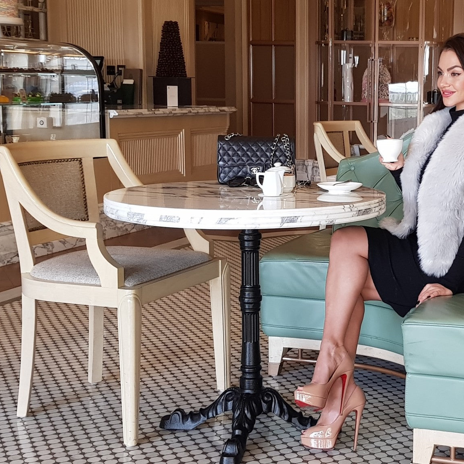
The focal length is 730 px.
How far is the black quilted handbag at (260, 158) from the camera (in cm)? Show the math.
Opposite edges: (217, 159), (294, 159)
Real size ~ 27.1 cm
Size in the image = 294 - 217 = 77 px
Depth = focal length * real size / size in the image = 730 * 27.1 / 77 = 256.9 cm
